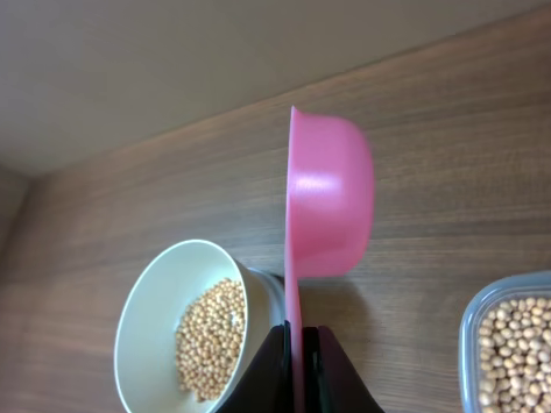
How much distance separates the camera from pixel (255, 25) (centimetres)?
44.2 cm
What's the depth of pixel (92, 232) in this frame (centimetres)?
71.3 cm
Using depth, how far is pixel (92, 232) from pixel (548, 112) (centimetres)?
71.0 cm
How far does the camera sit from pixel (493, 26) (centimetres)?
38.1 cm
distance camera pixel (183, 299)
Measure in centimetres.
42.2 cm
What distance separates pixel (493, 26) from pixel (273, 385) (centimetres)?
45.1 cm
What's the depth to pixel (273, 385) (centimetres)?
6.3 cm
